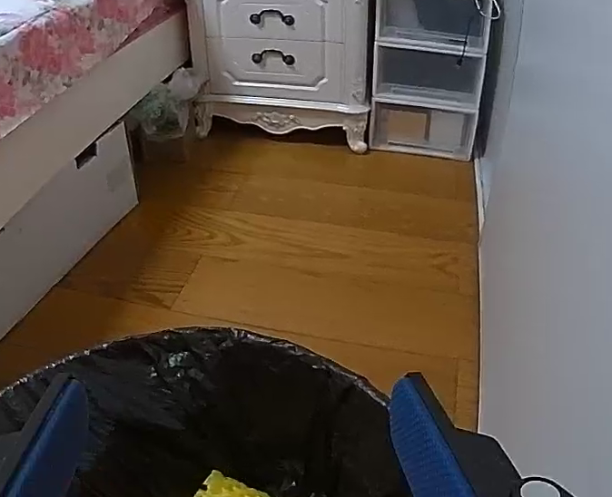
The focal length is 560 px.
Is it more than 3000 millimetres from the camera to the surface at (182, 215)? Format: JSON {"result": false}
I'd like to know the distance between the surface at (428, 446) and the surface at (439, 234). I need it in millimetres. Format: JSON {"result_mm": 1260}
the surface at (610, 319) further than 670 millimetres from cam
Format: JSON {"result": false}
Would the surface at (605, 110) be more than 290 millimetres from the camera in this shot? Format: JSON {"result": true}
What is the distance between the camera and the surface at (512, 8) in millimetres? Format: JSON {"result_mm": 1111}
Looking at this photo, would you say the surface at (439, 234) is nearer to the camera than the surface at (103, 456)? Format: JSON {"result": false}
